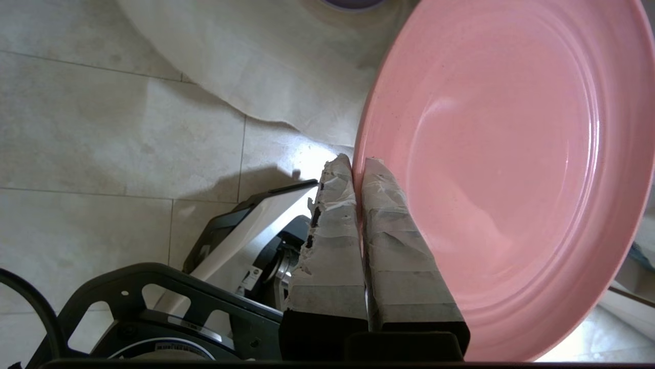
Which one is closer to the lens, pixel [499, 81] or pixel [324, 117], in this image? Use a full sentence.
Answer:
For pixel [499, 81] versus pixel [324, 117], closer to the camera is pixel [499, 81].
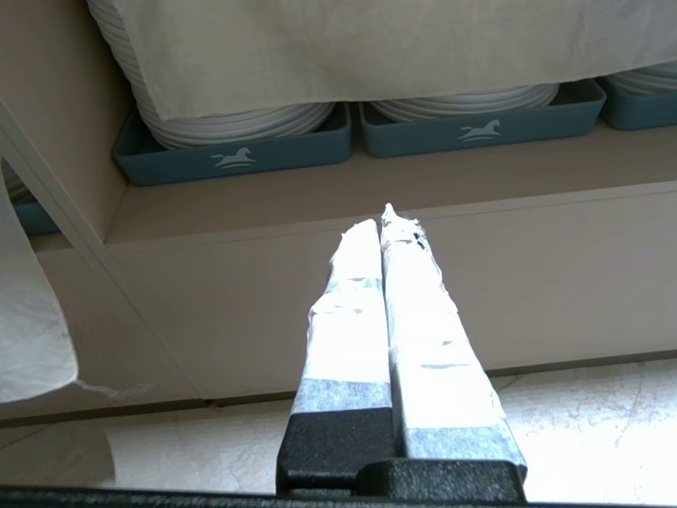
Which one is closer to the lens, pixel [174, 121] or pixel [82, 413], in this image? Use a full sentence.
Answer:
For pixel [174, 121] versus pixel [82, 413], closer to the camera is pixel [174, 121].
